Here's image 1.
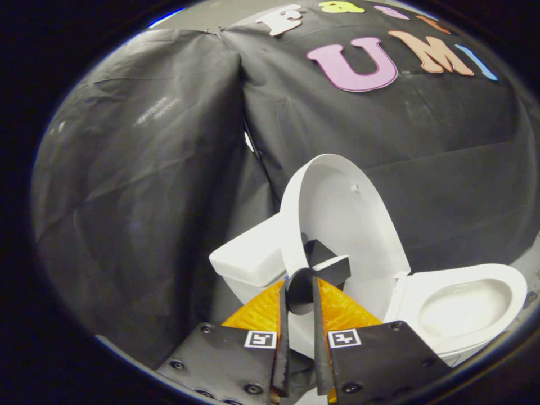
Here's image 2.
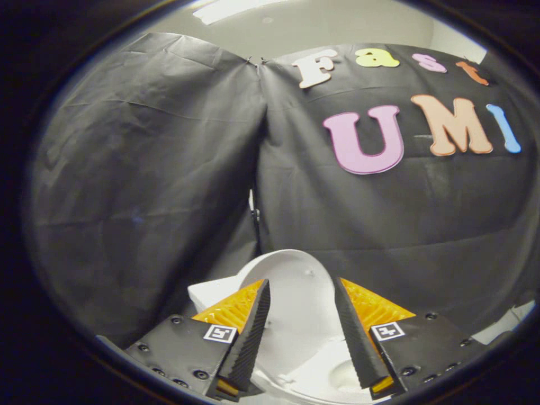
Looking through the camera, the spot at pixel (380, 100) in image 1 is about 0.441m away.
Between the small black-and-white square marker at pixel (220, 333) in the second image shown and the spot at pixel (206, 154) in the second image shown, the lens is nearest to the small black-and-white square marker at pixel (220, 333) in the second image shown.
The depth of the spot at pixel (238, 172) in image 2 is 0.723m.
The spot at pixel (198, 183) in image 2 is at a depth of 0.593m.
